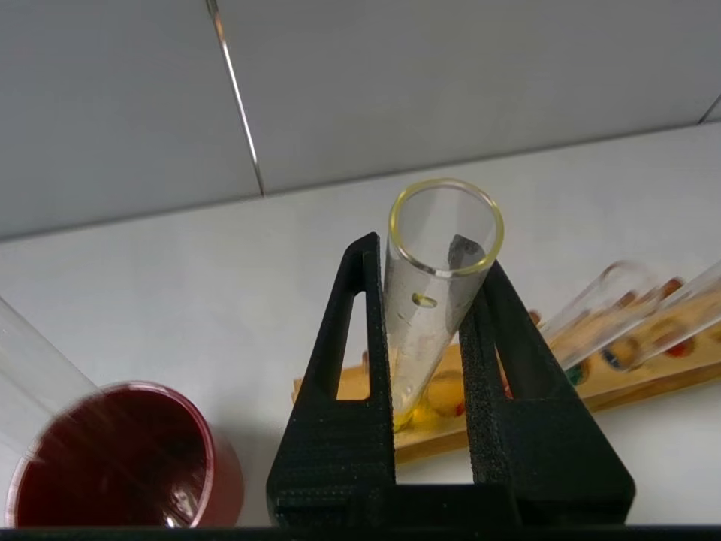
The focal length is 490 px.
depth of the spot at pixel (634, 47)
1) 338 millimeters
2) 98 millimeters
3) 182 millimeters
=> 1
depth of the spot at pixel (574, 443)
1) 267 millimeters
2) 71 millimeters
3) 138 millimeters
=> 2
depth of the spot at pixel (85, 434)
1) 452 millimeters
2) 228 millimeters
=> 2
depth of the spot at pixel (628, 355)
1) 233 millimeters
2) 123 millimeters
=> 1
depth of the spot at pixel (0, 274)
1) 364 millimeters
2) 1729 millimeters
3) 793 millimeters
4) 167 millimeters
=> 1
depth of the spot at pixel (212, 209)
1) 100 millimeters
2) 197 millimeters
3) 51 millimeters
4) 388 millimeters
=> 4
